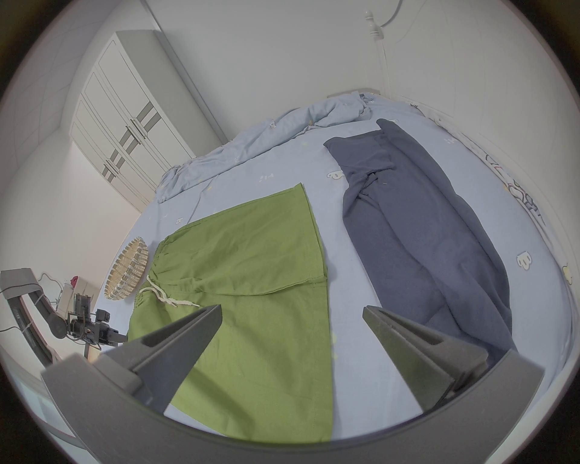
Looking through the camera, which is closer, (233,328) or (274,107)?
(233,328)

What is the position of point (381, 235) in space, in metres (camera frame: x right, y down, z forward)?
(0.149, 0.005, 0.230)

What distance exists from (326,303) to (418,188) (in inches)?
10.97

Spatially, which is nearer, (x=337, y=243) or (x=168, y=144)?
(x=337, y=243)

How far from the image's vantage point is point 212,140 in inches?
53.57

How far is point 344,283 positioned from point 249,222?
24.7 cm

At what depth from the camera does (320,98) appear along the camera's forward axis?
1.148 m

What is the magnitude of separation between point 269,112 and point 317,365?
5.764 ft

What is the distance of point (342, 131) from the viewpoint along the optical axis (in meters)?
0.519

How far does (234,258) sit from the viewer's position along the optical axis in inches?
11.88

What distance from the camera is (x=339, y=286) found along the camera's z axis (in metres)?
0.214

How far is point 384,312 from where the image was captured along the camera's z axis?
7.2 centimetres

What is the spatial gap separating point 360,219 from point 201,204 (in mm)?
560

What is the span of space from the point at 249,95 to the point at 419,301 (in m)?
1.769

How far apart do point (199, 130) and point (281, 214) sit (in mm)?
1522

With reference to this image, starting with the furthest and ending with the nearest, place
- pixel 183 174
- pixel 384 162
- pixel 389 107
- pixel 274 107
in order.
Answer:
pixel 274 107 → pixel 183 174 → pixel 389 107 → pixel 384 162

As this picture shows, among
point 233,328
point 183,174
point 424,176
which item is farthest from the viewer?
point 183,174

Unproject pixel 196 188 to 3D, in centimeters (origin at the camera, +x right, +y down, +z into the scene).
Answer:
(-46.8, -21.7, 69.6)

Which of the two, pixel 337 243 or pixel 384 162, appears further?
pixel 384 162

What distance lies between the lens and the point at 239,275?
10.24 inches

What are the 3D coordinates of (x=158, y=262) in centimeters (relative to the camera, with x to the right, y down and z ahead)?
(-39.0, 9.1, 37.6)

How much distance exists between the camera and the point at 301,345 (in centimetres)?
17.8

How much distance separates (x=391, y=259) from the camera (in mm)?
200
